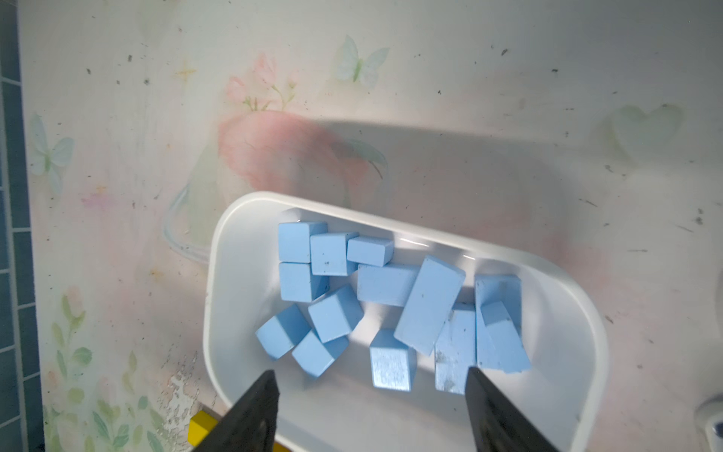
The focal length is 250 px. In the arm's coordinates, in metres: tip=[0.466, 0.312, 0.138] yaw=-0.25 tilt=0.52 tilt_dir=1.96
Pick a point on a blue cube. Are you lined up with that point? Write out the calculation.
Blue cube: pixel (390, 362)
Spot straight below the gripper: (408, 303)
Offset right in the image ≈ -0.013 m
Offset up in the image ≈ -0.043 m
Image right, in the arm's axes = (cos(yaw), sin(yaw)) = (cos(-0.25), sin(-0.25)) = (0.969, -0.247)
Image up, in the arm's axes = (-sin(yaw), cos(yaw)) = (0.247, 0.969)
Move = offset right · image right + offset up · image up = -0.013 · (0.969, -0.247) + (-0.043) · (0.247, 0.969) = (-0.023, -0.038) m
Goal = tip + move = (0.466, 0.312) + (-0.023, -0.038) = (0.443, 0.274) m
Length of the move = √((-0.023)² + (-0.038)²) = 0.044 m
Lined up (within 0.02 m)? 0.044 ≥ 0.02, so no
